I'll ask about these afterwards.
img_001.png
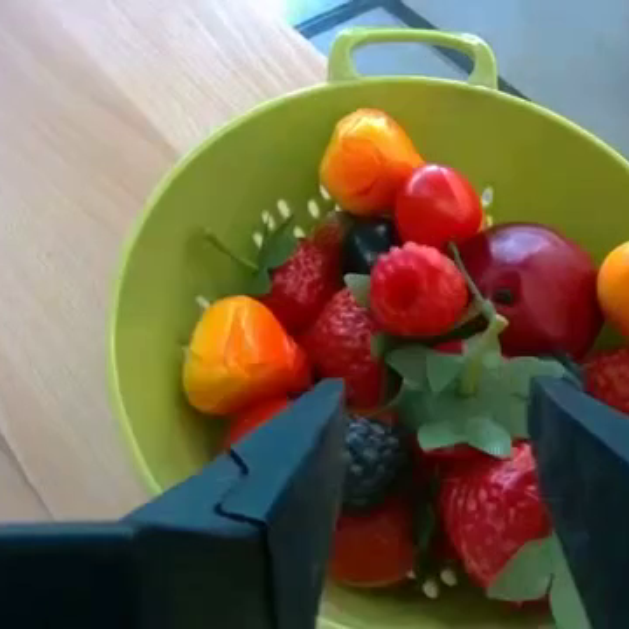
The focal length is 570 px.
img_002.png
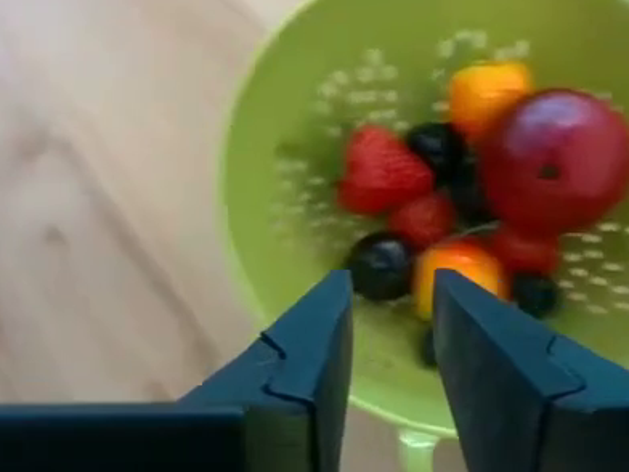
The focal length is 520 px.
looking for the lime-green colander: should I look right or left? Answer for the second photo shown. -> Right
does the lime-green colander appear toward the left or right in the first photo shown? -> Right
